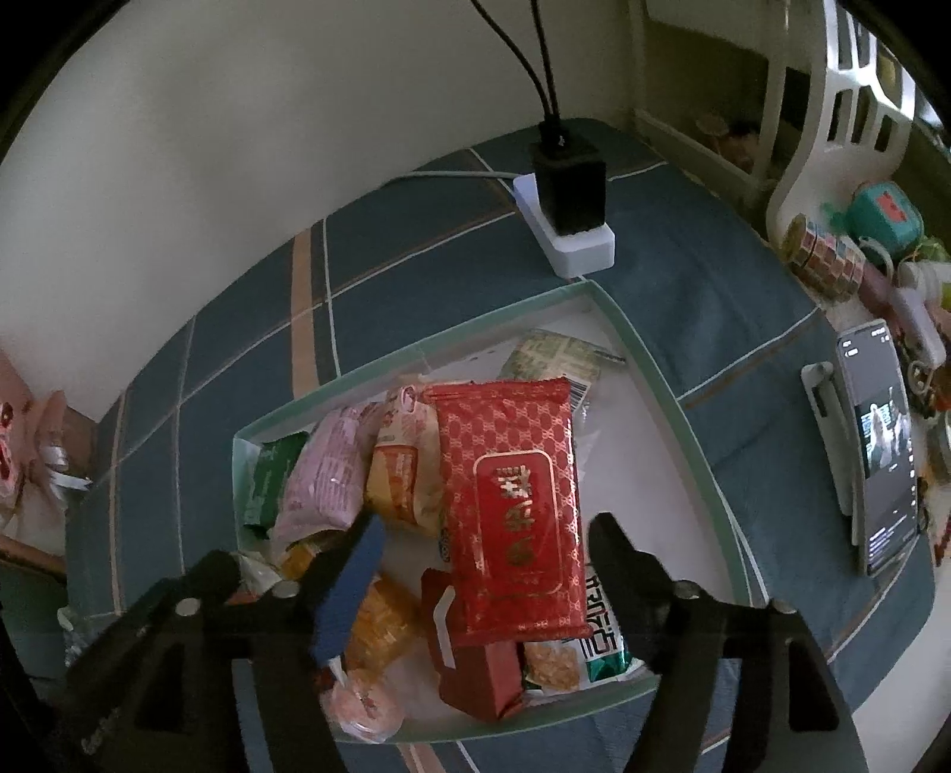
Which direction, right or left, is a sideways-moving arm going if it passes over the green packet at (275, 462) before the red packet at (513, 524)?
Right.

Wedging a spacer between the red packet at (513, 524) and the green packet at (275, 462), should it be placed just right or left of the green packet at (275, 462) in the image?
Right.

